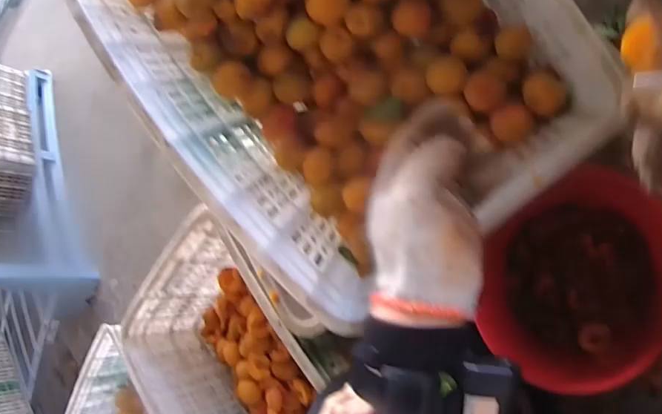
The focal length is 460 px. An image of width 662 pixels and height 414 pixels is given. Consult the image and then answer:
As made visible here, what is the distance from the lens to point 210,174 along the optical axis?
44.2cm

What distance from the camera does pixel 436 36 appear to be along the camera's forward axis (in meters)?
0.505

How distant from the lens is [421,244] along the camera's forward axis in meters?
0.262

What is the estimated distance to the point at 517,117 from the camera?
0.457 m

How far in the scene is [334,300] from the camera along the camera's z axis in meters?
0.445

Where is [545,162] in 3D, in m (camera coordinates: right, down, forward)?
(0.181, -0.040, 0.356)

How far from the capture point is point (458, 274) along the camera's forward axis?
0.269 meters

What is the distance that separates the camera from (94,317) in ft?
4.586

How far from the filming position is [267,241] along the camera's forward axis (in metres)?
0.441

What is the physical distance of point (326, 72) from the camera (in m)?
0.591

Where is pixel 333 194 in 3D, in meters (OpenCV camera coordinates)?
(0.003, -0.015, 0.560)

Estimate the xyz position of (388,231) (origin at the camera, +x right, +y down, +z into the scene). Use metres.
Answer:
(0.035, 0.015, 0.275)
